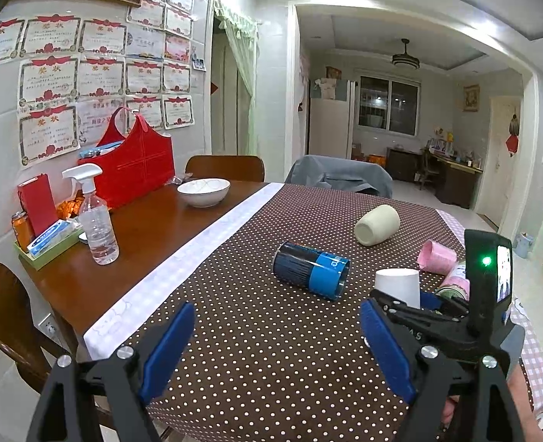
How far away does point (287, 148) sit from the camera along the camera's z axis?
244.9cm

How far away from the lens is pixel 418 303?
0.213 meters

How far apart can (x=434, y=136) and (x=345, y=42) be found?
8.567ft

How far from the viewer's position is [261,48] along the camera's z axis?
2.052 m

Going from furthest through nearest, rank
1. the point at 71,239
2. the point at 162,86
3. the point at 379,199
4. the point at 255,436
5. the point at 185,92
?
the point at 185,92 > the point at 162,86 > the point at 379,199 > the point at 71,239 > the point at 255,436

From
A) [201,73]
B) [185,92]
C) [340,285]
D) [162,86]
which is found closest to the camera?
[340,285]

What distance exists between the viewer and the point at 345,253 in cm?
46.9

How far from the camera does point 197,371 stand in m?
0.225

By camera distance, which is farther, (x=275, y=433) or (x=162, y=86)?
(x=162, y=86)

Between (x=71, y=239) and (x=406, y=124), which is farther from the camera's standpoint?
(x=406, y=124)

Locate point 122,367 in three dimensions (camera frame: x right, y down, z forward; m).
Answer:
(-0.052, 0.049, 0.058)

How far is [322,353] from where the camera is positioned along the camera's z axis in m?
0.253

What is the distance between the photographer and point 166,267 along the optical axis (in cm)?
41.6

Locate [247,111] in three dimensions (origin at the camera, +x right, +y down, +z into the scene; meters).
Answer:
(-0.251, -1.149, 2.298)

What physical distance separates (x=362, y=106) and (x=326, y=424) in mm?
5259

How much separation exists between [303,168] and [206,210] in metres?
0.603

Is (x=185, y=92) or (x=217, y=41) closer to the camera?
(x=185, y=92)

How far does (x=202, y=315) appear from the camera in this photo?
31.1 centimetres

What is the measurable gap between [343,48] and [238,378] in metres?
5.068

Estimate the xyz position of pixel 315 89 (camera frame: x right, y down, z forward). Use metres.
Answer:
(0.706, -2.164, 3.437)

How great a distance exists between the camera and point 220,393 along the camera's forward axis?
0.662ft

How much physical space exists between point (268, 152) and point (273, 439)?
2.514m

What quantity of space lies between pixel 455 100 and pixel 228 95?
4.602 meters
